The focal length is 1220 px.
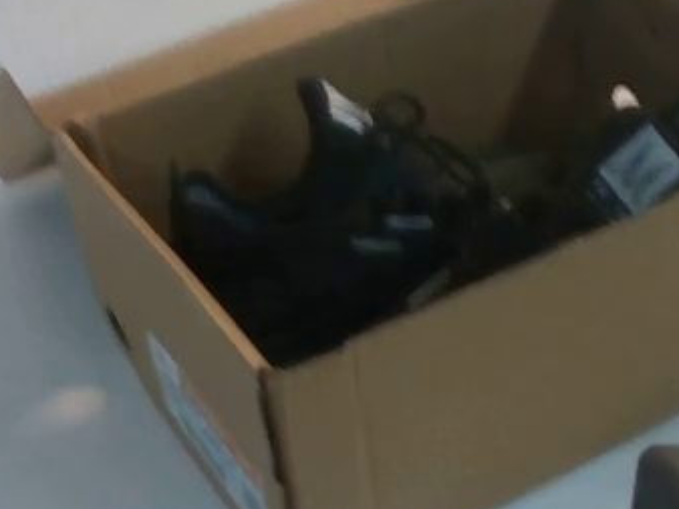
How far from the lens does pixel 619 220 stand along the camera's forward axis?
0.512 meters

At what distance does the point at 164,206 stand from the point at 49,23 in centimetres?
27.2

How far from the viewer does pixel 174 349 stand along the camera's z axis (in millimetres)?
512

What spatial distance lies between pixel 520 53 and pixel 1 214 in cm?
33.0

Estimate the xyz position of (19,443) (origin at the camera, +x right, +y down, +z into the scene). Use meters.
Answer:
(-0.156, 0.093, 0.587)

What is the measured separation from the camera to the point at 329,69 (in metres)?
0.623

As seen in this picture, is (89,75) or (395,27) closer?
(395,27)

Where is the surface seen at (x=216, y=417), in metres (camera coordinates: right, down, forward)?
(-0.050, 0.066, 0.492)

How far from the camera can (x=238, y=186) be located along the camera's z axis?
627 mm

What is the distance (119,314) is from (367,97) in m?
0.175

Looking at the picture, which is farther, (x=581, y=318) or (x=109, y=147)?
(x=109, y=147)

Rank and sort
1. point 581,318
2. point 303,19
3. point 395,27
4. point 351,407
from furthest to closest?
point 303,19
point 395,27
point 581,318
point 351,407

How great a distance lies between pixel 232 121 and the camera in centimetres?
60.7

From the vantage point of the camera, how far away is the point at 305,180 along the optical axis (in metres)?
0.581

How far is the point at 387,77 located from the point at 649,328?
0.207m

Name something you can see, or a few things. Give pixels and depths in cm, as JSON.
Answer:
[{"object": "box", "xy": [591, 326], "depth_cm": 49.4}]

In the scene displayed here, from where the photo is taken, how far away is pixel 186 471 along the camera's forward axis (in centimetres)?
56.2

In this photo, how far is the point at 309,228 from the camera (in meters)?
0.565
